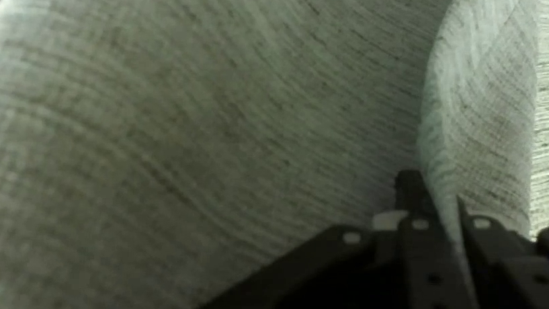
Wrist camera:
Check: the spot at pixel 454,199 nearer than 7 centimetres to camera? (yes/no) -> no
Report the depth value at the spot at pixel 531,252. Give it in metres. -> 0.112 metres
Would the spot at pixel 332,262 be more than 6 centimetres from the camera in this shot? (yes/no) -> yes
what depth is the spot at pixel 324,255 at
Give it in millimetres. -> 112 millimetres
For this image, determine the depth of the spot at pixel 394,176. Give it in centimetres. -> 15.6 centimetres
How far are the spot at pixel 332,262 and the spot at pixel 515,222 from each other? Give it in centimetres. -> 7.0 centimetres
